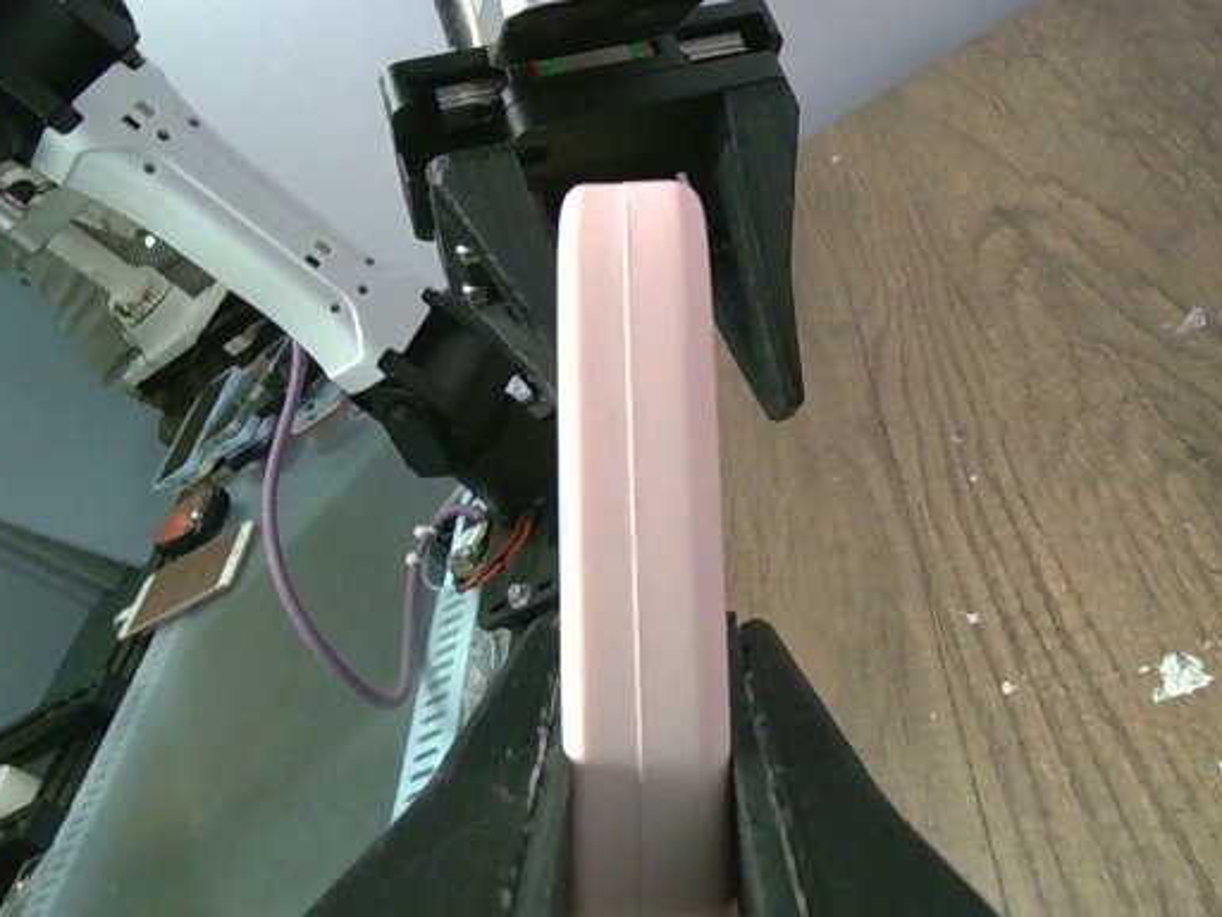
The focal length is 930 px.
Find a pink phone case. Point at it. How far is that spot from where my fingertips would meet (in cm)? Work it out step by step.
Where the fingertips would meet: pixel (672, 680), depth ≈ 9.5 cm
Pink phone case: pixel (643, 545), depth ≈ 7.1 cm
Forward = object depth − fingertip depth = 7.1 − 9.5 = -2.4 cm
Right of the fingertips ≈ -0.3 cm
Down from the fingertips ≈ -1.9 cm
Straight-line distance = √(forward² + right² + down²) = √((-2.4)² + (-0.3)² + (-1.9)²) = 3.1 cm
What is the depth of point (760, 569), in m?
0.458
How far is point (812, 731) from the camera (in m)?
0.072
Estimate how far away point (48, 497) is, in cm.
321.6
